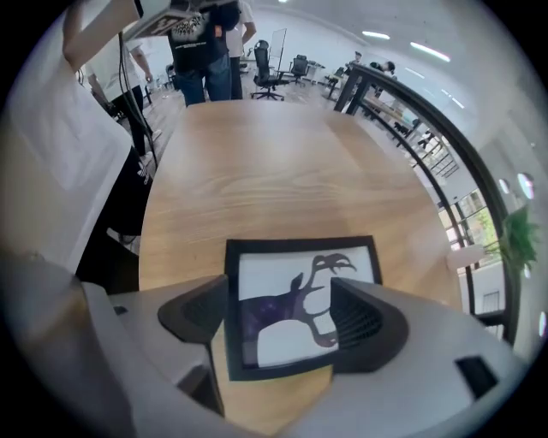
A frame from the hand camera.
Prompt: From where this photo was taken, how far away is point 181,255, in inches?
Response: 5 inches

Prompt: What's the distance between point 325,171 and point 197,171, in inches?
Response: 9 inches

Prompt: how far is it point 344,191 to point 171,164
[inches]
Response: 13 inches

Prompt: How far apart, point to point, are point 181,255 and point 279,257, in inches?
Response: 5 inches

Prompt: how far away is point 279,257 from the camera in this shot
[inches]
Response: 6 inches

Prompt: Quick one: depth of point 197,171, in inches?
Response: 7 inches

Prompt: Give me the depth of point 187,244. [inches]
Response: 5 inches

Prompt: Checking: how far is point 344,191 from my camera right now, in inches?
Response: 9 inches

